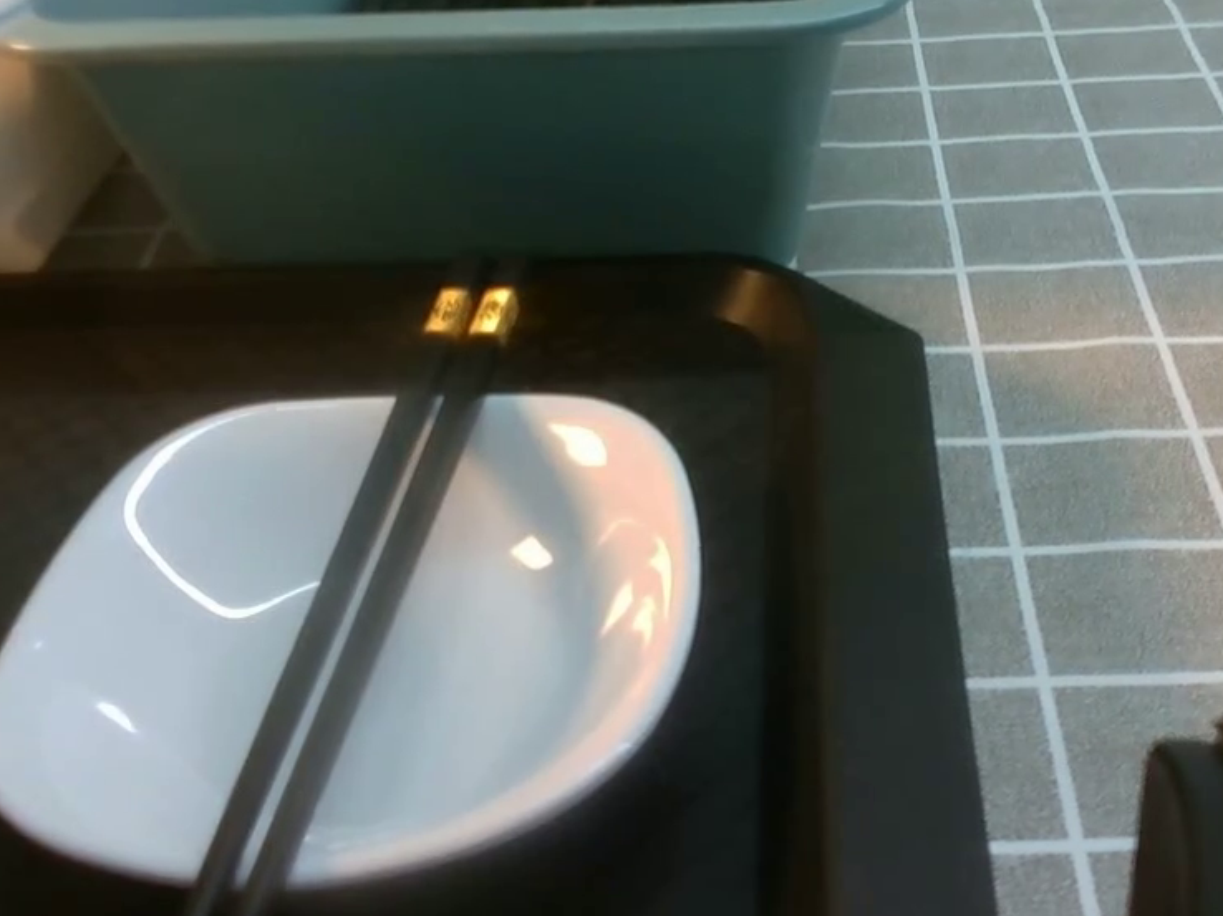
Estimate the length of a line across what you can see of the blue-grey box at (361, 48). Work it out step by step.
Physical size: about 19.8 cm
Edge pixels: (0, 48), (839, 48)
Size in the image = 839 - 0 = 839 px
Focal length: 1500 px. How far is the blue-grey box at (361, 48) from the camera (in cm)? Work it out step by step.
Distance = focal length * physical size / size in the image = 1500 * 19.8 / 839 = 35.4 cm
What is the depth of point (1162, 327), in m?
0.42
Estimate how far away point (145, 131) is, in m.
0.38
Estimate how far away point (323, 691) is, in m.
0.28
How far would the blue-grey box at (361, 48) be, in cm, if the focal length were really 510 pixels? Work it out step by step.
Distance = focal length * physical size / size in the image = 510 * 19.8 / 839 = 12.0 cm
